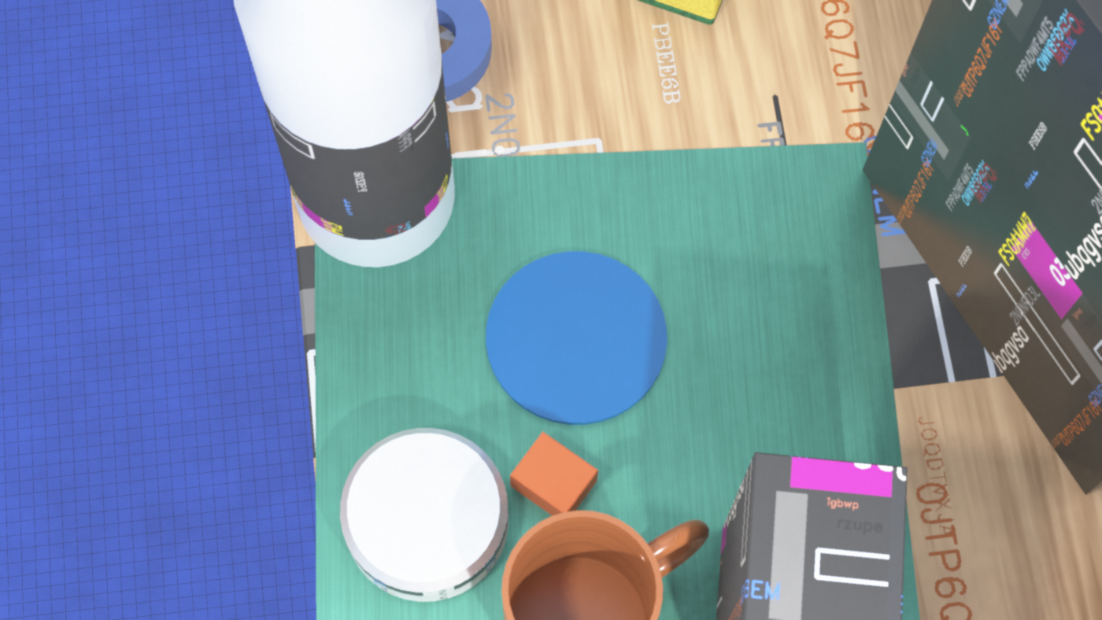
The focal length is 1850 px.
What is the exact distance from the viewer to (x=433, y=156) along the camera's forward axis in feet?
3.051

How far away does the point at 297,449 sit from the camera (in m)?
1.871

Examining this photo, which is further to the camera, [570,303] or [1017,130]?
[570,303]

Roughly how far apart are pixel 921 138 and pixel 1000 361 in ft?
0.445

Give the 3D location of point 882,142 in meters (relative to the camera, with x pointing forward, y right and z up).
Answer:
(0.992, 0.177, 0.090)

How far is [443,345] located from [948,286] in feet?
0.905

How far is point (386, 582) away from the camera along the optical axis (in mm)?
926

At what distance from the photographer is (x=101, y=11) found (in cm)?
203.7

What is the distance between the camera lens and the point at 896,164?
98.9 cm

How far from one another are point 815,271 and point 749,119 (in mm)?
98

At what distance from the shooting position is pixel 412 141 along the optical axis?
2.919 feet

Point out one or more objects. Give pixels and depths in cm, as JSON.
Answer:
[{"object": "mug", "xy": [593, 568], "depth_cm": 95.8}, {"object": "coaster", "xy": [576, 337], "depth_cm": 100.0}]

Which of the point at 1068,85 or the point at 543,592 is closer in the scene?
the point at 1068,85

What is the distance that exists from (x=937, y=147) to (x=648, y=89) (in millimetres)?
191

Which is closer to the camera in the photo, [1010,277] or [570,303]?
[1010,277]

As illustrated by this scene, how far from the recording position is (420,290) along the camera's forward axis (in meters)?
1.012

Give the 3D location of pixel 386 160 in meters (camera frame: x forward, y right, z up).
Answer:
(0.891, -0.079, 0.072)

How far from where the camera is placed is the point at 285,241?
1.947 m
